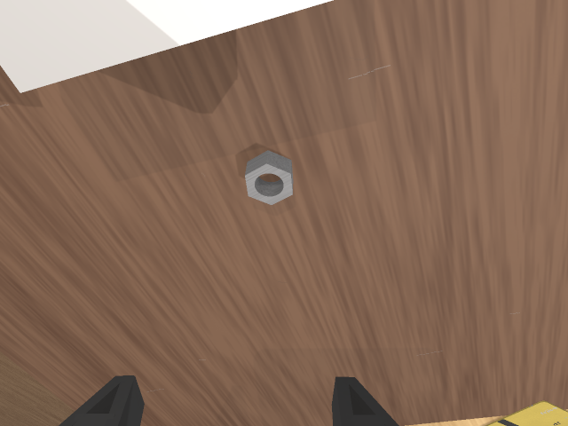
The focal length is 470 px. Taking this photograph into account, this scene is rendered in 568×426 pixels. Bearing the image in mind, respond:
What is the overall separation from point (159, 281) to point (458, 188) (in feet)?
0.443

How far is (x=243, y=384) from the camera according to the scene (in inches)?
10.80

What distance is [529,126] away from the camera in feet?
0.512

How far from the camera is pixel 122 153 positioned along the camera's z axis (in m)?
0.170

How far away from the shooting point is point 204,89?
0.498 feet

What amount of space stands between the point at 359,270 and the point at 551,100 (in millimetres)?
98

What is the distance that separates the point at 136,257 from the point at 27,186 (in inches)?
2.02

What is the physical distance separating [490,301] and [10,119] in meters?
0.210

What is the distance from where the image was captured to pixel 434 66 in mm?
144

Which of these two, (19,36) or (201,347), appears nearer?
(19,36)

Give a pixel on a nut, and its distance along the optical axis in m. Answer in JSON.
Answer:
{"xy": [264, 186], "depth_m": 0.173}

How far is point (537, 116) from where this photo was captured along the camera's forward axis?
154mm

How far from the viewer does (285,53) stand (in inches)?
5.63

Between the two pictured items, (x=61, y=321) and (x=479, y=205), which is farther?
(x=61, y=321)

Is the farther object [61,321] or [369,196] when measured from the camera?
[61,321]

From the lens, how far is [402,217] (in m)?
0.185

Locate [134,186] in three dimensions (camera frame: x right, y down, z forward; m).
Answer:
(-0.057, -0.010, 0.180)

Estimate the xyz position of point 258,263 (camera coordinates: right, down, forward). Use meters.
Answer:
(-0.011, 0.022, 0.205)
